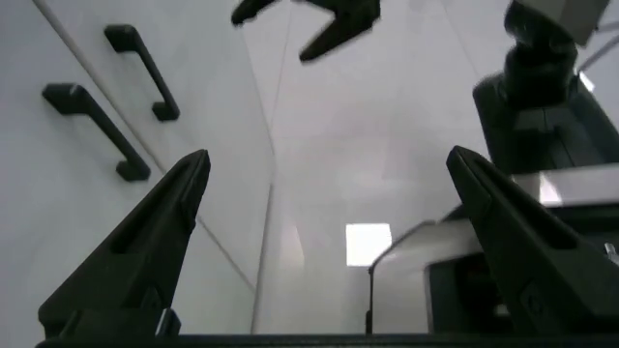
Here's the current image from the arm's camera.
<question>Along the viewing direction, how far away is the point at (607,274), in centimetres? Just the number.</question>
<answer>7.2</answer>
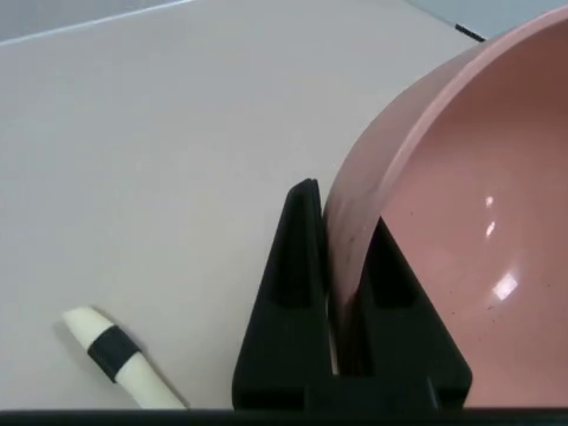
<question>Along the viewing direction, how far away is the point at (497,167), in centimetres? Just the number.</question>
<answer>15.6</answer>
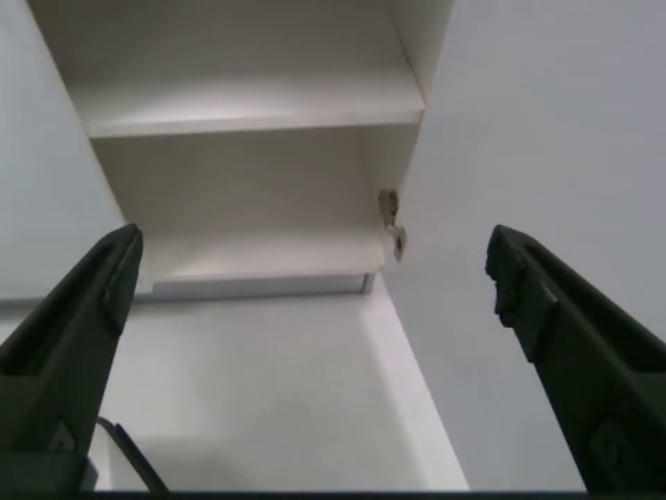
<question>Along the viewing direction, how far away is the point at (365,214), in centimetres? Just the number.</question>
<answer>74.7</answer>
